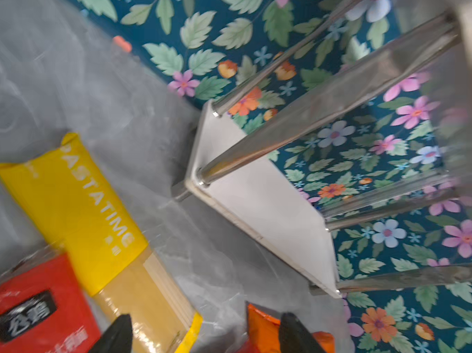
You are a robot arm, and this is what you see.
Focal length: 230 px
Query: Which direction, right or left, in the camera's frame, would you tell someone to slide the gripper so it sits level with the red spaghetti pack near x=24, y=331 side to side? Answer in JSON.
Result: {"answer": "left"}
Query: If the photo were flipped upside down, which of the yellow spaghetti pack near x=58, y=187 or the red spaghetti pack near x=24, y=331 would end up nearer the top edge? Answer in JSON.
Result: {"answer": "the red spaghetti pack"}
